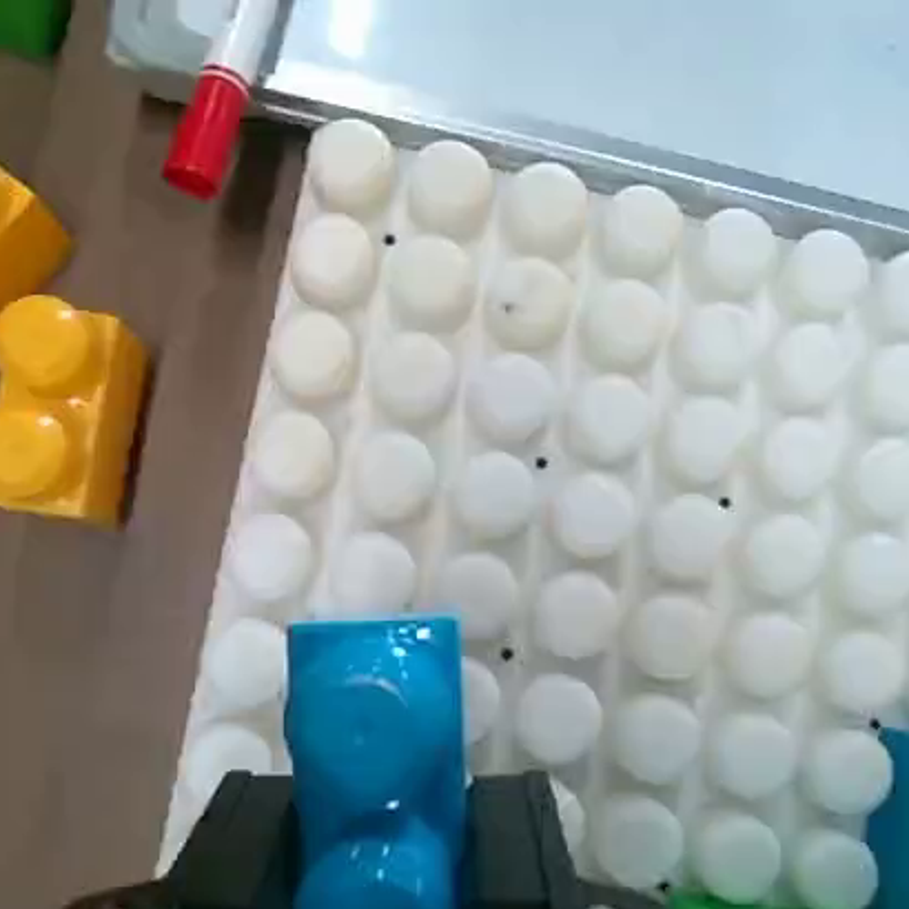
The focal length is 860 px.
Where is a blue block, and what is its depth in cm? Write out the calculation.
Position in the image: (373, 692)
Endpoints: (302, 844), (461, 838)
Size in pixels = sqrt((461 - 302)^2 + (844 - 838)^2) = 159 px
Actual size ≈ 2.4 cm
Depth = focal length * actual size / size in pixels = 860 * 2.4 / 159 = 13.0 cm
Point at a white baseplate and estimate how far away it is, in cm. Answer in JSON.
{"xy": [737, 493], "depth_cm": 27.4}
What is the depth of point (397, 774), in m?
0.121
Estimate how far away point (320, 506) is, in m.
0.260
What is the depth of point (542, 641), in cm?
26.1
